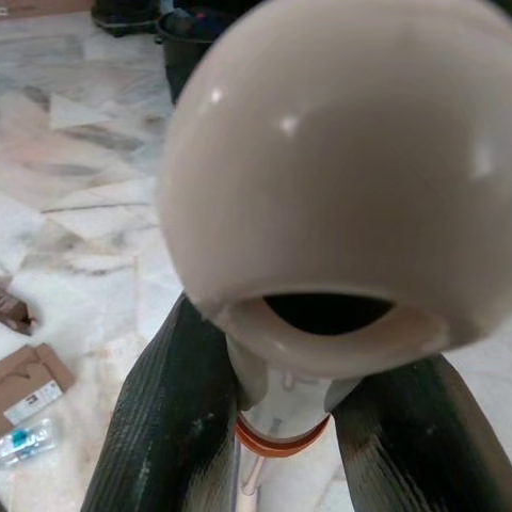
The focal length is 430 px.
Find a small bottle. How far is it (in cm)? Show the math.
Position in the image: (33, 440)
Edge pixels: (6, 434), (17, 461)
Span in pixels = sqrt((17 - 6)^2 + (461 - 434)^2) = 29 px
True span: about 4.7 cm
Depth = focal length * true span / span in pixels = 430 * 4.7 / 29 = 69.7 cm
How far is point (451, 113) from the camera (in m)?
0.045
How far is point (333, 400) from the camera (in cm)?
7.0
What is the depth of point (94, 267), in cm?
99.1
